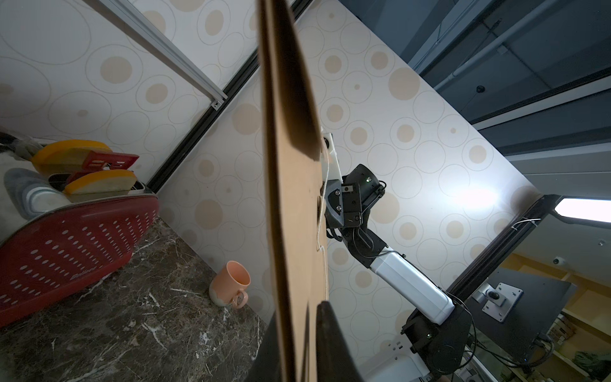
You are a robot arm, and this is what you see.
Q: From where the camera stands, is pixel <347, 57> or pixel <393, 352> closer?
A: pixel <393, 352>
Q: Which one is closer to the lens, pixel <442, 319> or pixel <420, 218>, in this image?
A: pixel <442, 319>
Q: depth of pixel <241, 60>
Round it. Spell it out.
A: seventy-two centimetres
